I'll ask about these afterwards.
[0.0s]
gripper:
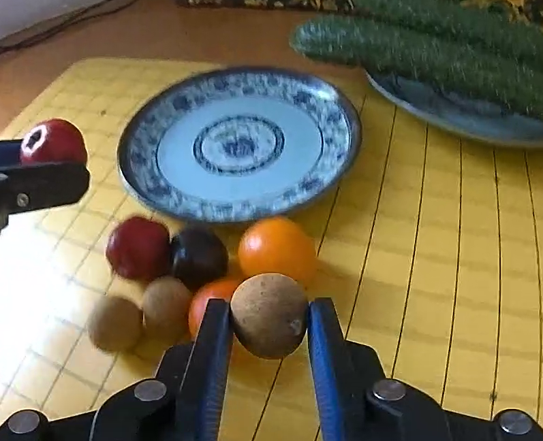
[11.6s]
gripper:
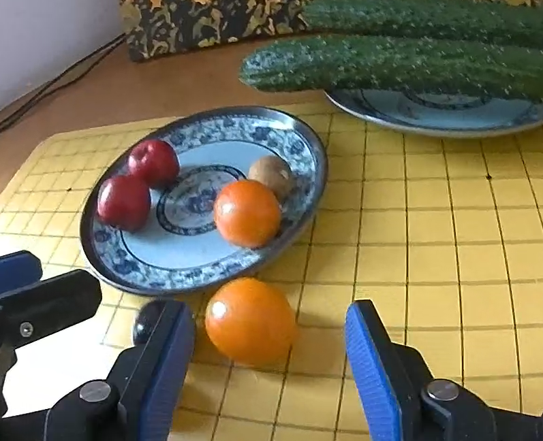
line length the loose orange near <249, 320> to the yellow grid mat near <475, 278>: 4.0in
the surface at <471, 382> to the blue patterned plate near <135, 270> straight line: 6.6in
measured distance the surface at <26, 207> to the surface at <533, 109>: 14.4in
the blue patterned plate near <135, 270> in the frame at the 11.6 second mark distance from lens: 8.3in
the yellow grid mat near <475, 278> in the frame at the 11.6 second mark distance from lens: 6.7in
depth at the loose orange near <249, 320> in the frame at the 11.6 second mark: 6.0in
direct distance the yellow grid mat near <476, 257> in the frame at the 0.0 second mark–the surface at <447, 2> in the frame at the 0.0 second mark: 8.9in
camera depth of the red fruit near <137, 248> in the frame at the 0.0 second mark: 7.2in
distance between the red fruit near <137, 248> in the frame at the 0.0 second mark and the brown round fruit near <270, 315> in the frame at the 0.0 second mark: 3.7in
